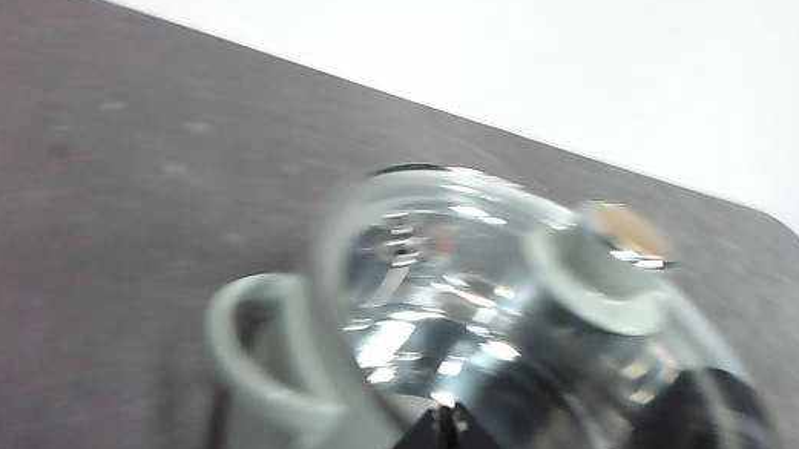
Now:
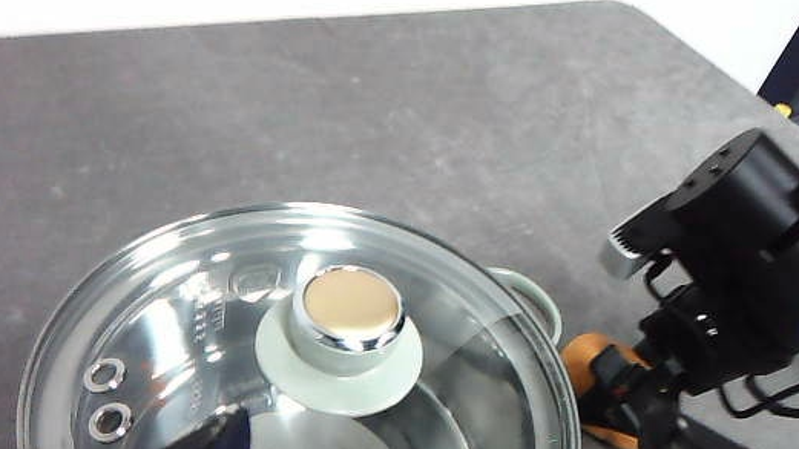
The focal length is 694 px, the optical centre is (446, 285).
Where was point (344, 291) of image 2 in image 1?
[619, 230]
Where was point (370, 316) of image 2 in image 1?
[641, 254]
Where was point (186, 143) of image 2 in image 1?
hidden
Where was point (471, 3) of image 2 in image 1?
[642, 170]
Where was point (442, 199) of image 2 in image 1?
hidden
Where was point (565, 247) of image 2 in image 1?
hidden
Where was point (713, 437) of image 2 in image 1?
on the gripper
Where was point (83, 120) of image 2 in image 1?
[323, 130]
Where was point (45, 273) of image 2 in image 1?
[270, 218]
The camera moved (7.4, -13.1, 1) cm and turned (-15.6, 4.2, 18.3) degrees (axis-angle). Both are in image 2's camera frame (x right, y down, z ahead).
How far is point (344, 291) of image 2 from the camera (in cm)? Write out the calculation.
In image 1: (619, 230)
Lens distortion: small
Corrected for the turn = (619, 230) rotated by (15.6, -4.2, -18.3) degrees = (518, -12)
Disparity in y = -12 - 291 = -303 px
Pixels from centre = -12 - 285 = -297 px
Depth = (focal length * move down - pixels from centre * move ahead) / disparity = (694 * (-13.1) - (-297) * 1) / (-303) = (-9091.4 - (-297)) / (-303) = -8794.4 / (-303) = 29.0 cm
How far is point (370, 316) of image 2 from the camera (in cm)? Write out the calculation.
In image 1: (641, 254)
Lens distortion: small
Corrected for the turn = (641, 254) rotated by (15.6, -4.2, -18.3) degrees = (547, 7)
Disparity in y = 7 - 316 = -309 px
Pixels from centre = 7 - 285 = -278 px
Depth = (focal length * move down - pixels from centre * move ahead) / disparity = (694 * (-13.1) - (-278) * 1) / (-309) = (-9091.4 - (-278)) / (-309) = -8813.4 / (-309) = 28.5 cm
